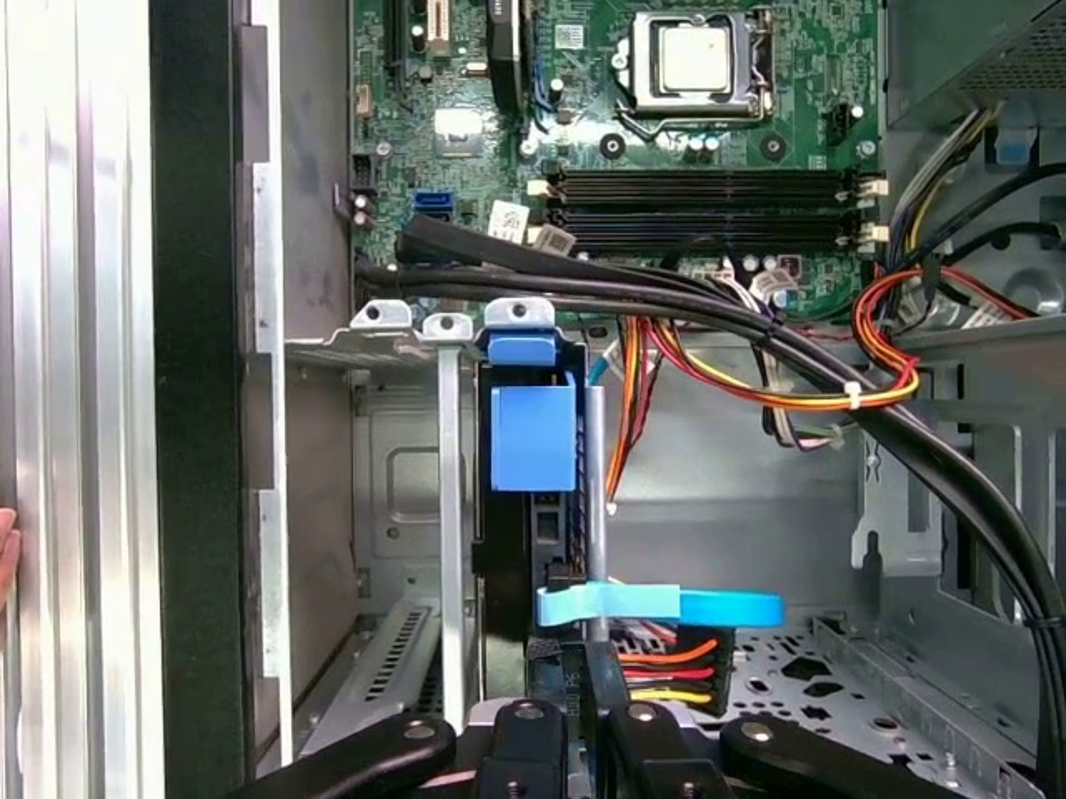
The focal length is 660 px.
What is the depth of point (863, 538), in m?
0.265
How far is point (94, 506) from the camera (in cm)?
32.0
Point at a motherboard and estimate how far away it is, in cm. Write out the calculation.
Position in the image: (653, 129)
Edges: (352, 158), (878, 158)
Span in pixels = 878 - 352 = 526 px
Actual span ≈ 24.3 cm
Distance = focal length × actual span / span in pixels = 660 × 24.3 / 526 = 30.5 cm
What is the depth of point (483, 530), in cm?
16.8
